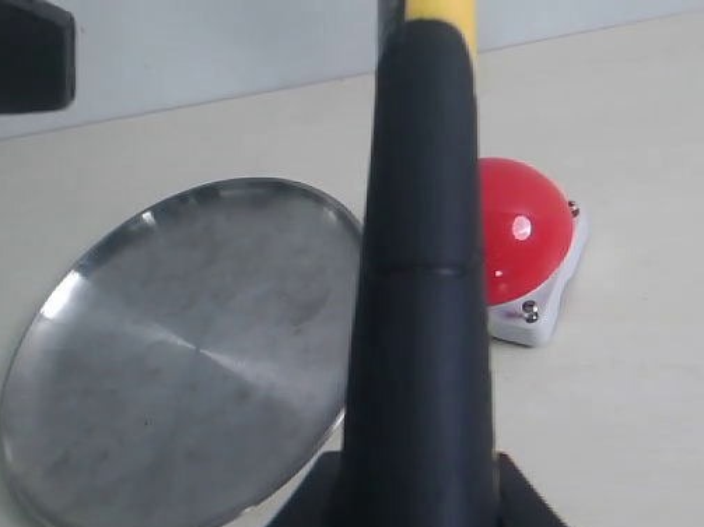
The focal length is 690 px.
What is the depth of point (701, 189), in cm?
39.3
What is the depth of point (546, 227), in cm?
35.3
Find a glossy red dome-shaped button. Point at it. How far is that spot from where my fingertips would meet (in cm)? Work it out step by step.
Where the fingertips would meet: pixel (407, 491), depth ≈ 12.0 cm
Glossy red dome-shaped button: pixel (529, 224), depth ≈ 34.9 cm
Forward = object depth − fingertip depth = 34.9 − 12.0 = 22.9 cm
Right of the fingertips ≈ 6.1 cm
Down from the fingertips ≈ -7.5 cm
Distance = √(forward² + right² + down²) = √(22.9² + 6.1² + (-7.5)²) = 24.9 cm
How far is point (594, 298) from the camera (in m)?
0.377
